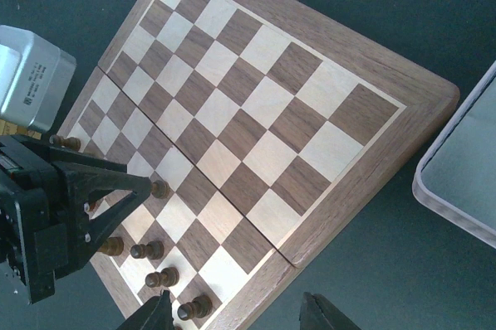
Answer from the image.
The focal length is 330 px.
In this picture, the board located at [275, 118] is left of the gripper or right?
right

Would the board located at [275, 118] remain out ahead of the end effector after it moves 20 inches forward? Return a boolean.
False

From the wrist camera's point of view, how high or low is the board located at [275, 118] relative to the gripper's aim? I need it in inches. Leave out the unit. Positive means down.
-0.9

